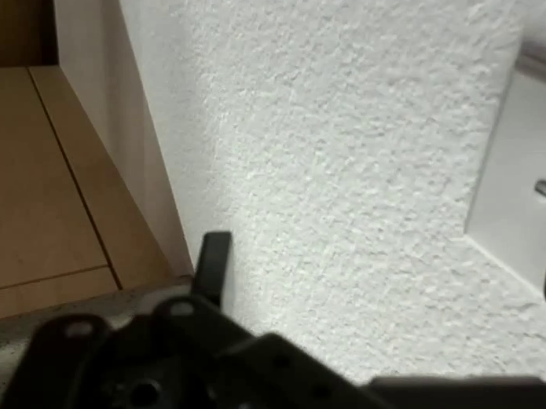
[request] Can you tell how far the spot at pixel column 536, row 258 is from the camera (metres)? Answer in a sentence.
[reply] It's 0.184 m away.
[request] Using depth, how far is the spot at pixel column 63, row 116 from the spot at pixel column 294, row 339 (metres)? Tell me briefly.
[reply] 0.689 m
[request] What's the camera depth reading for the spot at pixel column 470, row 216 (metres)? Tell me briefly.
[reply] Close to 0.209 m.
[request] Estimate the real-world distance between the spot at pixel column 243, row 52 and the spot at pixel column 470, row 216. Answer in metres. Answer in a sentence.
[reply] That's roughly 0.212 m.
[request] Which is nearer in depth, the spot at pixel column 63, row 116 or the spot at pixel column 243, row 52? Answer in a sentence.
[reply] It's the spot at pixel column 243, row 52.
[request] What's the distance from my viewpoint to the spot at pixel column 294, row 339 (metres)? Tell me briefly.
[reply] 0.374 m.
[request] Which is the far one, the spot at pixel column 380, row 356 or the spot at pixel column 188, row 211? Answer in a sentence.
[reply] That's the spot at pixel column 188, row 211.
